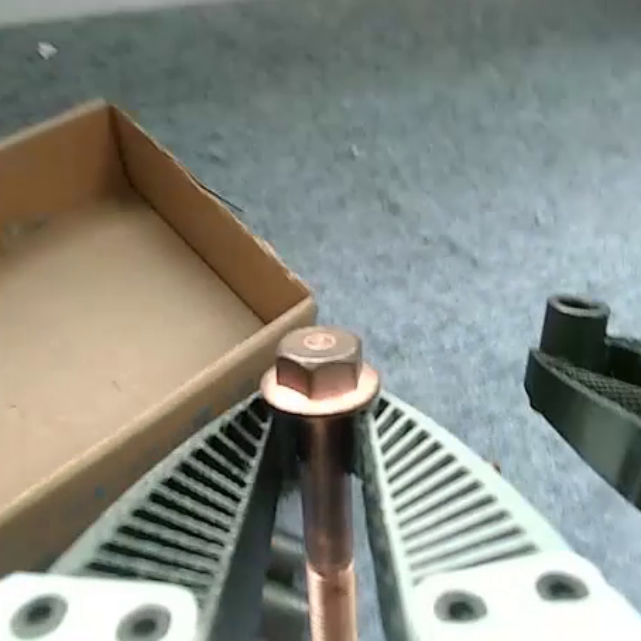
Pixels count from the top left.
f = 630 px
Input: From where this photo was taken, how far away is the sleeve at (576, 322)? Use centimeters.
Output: 18.5 cm.
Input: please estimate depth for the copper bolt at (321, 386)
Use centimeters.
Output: 11.7 cm.
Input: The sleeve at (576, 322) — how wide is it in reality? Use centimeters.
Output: 1.9 cm.
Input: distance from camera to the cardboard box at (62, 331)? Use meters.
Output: 0.294 m.
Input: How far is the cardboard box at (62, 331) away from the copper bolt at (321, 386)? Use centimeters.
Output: 21.6 cm.
